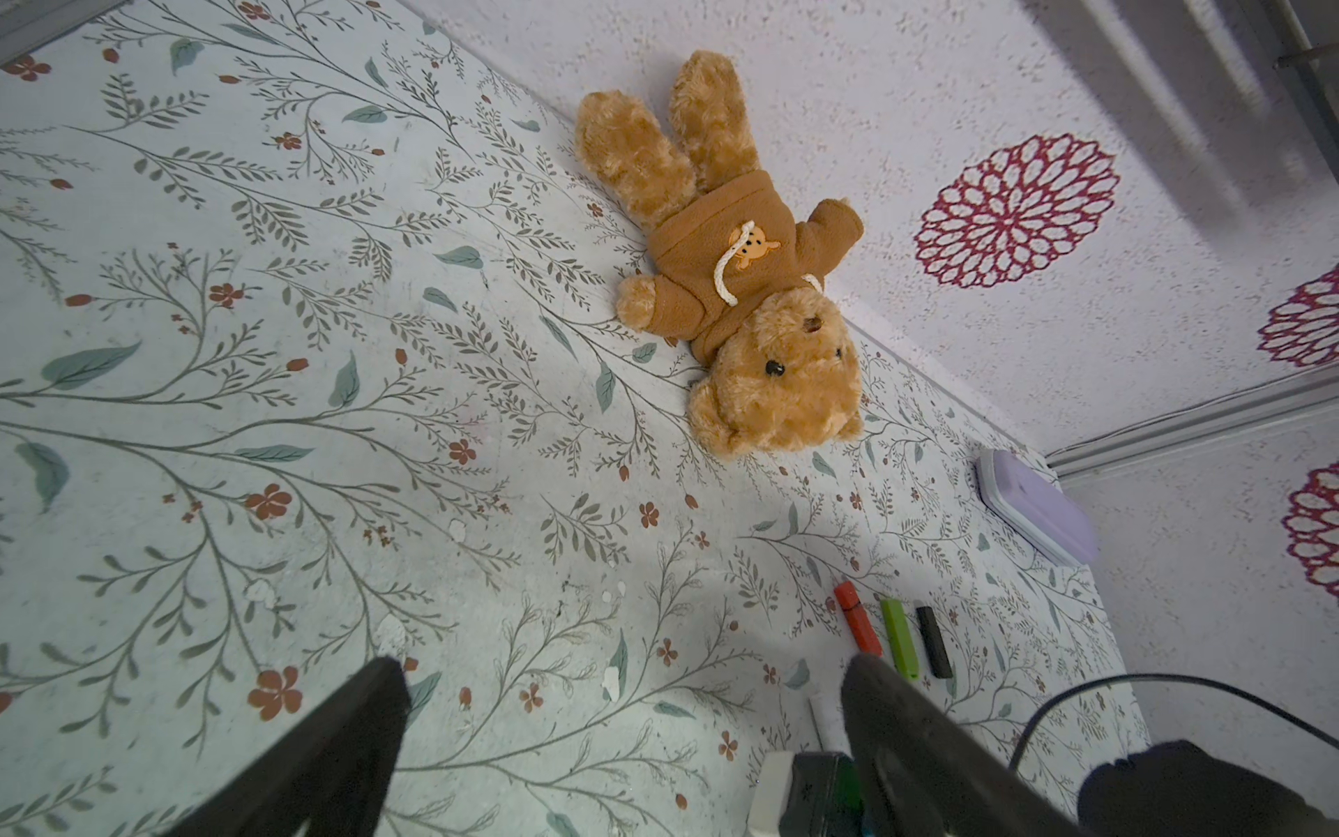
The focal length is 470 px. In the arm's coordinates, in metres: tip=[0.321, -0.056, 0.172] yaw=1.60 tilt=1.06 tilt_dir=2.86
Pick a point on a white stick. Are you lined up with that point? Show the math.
White stick: at (821, 713)
Going straight down, the gripper lands at: (463, 689)
Offset right in the image ≈ 0.241 m
Offset up in the image ≈ -0.013 m
Image right, in the arm's axes = (cos(yaw), sin(yaw)) = (cos(1.60), sin(1.60)) = (-0.029, 1.000)
Image up, in the arm's axes = (-sin(yaw), cos(yaw)) = (-1.000, -0.029)
Move = offset right × image right + offset up × image up = 0.241 × (-0.029, 1.000) + (-0.013) × (-1.000, -0.029) = (0.006, 0.241) m
New position = tip + move = (0.321, -0.056) + (0.006, 0.241) = (0.327, 0.185) m
Length of the move = √(0.006² + 0.241²) = 0.241 m
Lined up (within 0.02 m)? 0.241 ≥ 0.02, so no
